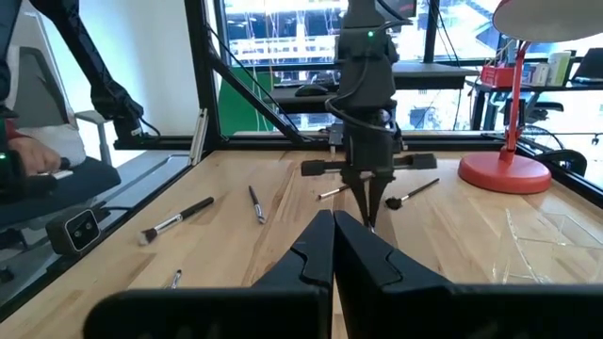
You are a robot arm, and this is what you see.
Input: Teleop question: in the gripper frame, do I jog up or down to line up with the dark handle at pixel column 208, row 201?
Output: down
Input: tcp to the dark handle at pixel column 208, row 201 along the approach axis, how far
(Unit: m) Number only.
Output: 0.362
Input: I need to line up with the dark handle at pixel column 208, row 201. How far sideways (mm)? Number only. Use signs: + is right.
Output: -176
